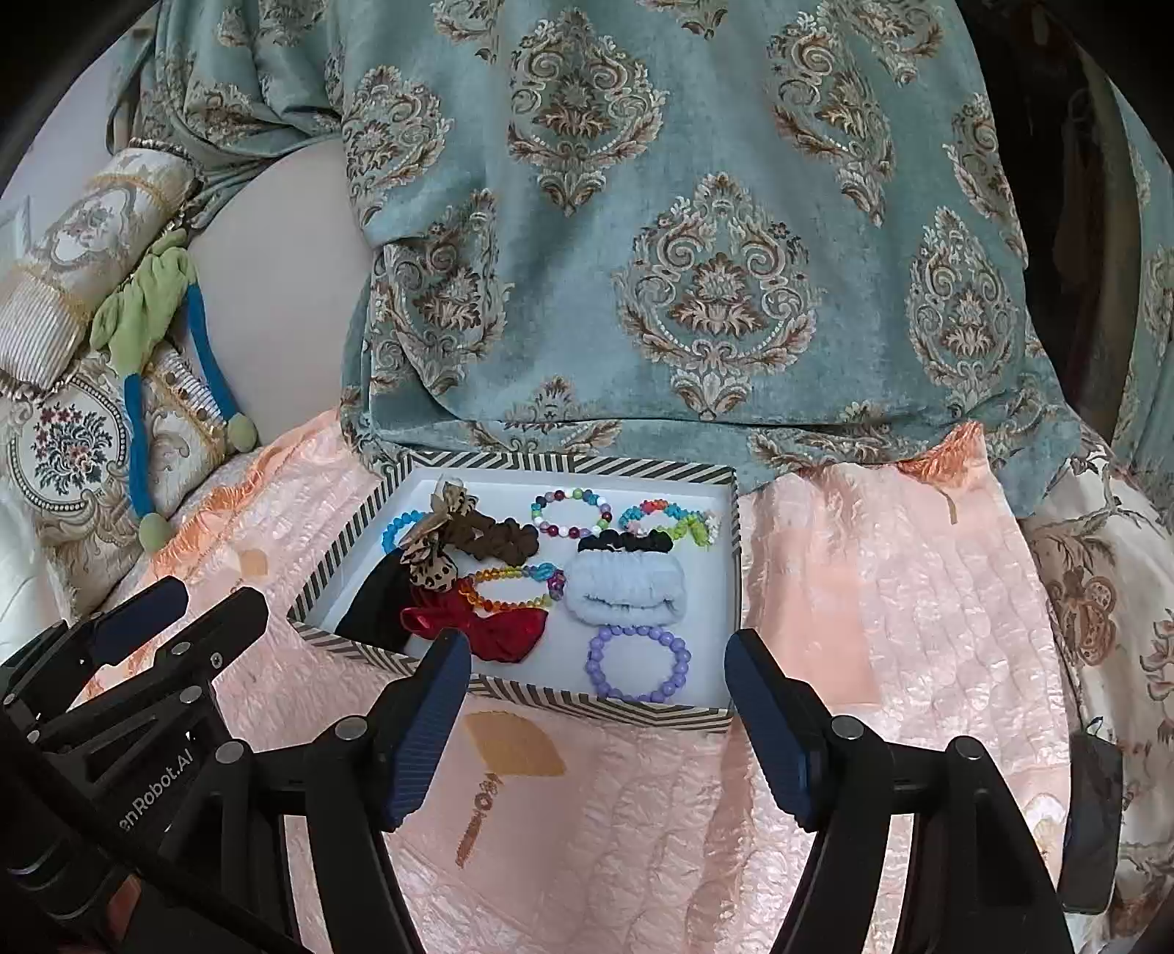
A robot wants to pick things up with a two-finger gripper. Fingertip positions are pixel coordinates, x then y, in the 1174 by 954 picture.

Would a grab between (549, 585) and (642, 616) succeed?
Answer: No

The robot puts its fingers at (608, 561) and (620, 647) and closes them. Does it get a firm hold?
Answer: Yes

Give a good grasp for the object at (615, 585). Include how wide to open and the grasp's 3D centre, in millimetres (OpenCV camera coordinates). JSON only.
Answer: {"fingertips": [[563, 624], [690, 603]], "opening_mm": 90, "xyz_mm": [25, 64, 306]}

